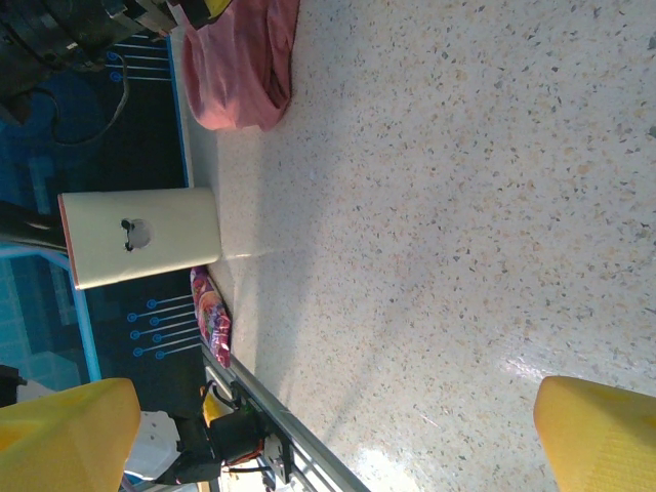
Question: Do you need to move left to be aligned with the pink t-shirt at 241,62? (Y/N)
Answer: Y

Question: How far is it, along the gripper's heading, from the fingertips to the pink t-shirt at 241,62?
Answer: Approximately 31.9 centimeters.

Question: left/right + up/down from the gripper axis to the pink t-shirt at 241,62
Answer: Left 8.0 centimeters, up 6.5 centimeters.

